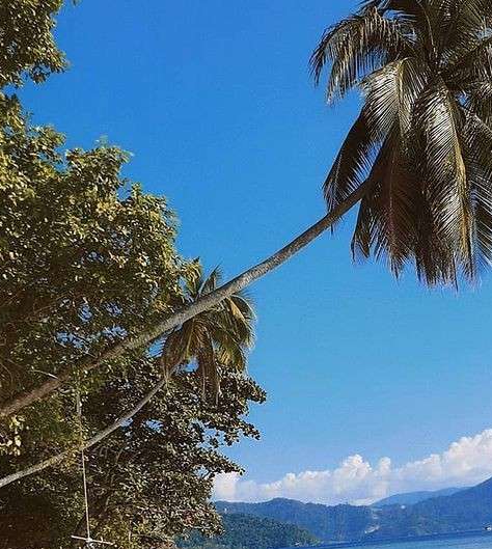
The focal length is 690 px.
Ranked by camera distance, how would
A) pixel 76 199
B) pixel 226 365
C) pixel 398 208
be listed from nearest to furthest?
pixel 76 199
pixel 398 208
pixel 226 365

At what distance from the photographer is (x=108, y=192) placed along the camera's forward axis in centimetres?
1000

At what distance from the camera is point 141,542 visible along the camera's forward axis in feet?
153

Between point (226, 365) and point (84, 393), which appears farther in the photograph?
point (226, 365)

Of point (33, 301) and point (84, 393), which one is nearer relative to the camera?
point (33, 301)

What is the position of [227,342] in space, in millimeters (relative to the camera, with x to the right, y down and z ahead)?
(-642, 2485, 24986)

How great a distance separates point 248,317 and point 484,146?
58.0ft

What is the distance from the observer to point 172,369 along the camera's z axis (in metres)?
24.2

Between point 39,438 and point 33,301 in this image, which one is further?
point 39,438

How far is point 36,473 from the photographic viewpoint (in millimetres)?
27853

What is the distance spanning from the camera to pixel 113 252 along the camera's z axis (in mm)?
9837

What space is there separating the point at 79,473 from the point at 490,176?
22072 millimetres

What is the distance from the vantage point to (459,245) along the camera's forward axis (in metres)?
11.1

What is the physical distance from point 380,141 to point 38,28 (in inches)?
230

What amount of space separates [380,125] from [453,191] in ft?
5.22

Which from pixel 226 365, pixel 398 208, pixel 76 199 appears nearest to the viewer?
pixel 76 199

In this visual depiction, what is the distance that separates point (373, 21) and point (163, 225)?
594 cm

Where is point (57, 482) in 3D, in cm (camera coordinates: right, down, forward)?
(-782, 865, 2888)

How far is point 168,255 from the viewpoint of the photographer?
9.95 m

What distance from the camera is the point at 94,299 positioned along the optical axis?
10519 mm

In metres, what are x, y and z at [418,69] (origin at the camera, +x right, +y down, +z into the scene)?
(3.02, -3.57, 12.12)

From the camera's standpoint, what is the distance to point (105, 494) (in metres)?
31.4

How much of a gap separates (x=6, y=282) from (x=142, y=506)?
81.3 feet
